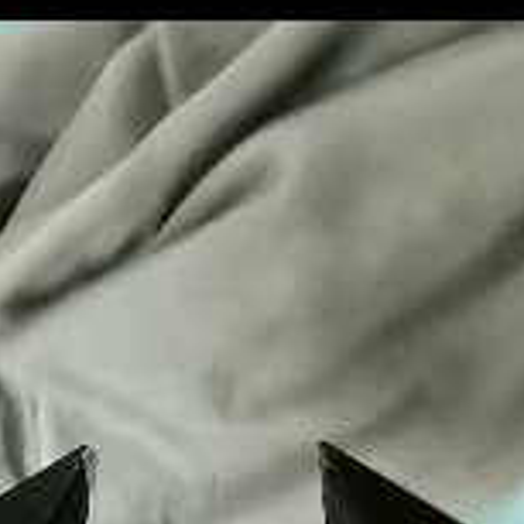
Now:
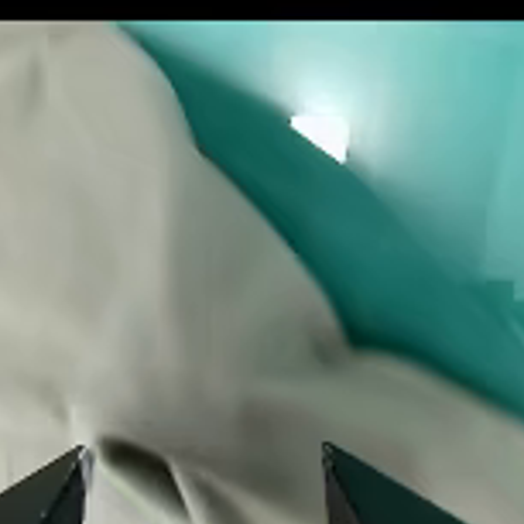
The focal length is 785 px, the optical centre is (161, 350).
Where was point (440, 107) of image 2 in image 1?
out of view
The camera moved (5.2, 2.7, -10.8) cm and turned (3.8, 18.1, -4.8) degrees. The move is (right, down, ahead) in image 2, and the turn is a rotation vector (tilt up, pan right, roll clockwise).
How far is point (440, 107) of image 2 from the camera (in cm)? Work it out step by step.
In image 1: out of view, so can't triangulate
Estimated depth: about 25.2 cm
